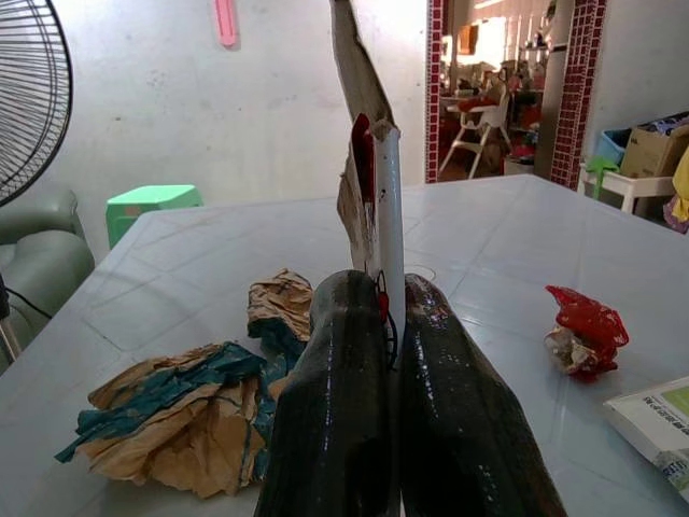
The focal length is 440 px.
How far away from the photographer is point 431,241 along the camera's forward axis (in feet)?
1.935

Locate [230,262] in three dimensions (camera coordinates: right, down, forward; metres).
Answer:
(-0.151, 0.005, 0.569)

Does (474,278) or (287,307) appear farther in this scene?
(474,278)

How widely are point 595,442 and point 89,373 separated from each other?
0.376m

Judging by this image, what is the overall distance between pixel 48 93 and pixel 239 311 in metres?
0.414

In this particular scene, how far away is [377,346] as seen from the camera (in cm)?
6.7

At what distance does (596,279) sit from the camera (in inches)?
18.11

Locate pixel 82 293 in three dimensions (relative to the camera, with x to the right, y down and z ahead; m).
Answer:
(-0.309, 0.040, 0.510)

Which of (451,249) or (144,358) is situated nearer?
(144,358)

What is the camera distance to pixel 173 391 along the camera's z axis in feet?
0.904

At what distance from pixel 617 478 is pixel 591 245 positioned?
1.238 ft

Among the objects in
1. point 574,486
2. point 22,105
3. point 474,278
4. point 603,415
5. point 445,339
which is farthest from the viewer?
point 22,105

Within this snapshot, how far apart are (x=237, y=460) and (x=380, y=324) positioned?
0.221m

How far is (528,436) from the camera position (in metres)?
0.062

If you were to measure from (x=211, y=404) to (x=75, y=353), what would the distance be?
0.622ft

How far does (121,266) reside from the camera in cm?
57.6

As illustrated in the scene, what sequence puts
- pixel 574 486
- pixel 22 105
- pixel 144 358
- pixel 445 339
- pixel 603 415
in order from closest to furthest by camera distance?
pixel 445 339 < pixel 574 486 < pixel 603 415 < pixel 144 358 < pixel 22 105

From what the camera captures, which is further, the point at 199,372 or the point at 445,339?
the point at 199,372

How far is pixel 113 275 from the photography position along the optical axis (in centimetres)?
55.1

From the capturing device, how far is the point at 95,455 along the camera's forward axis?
9.50 inches

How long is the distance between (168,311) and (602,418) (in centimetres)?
39.2

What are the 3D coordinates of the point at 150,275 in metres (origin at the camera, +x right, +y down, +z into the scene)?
(-0.245, 0.020, 0.544)

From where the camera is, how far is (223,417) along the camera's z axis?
0.274 m
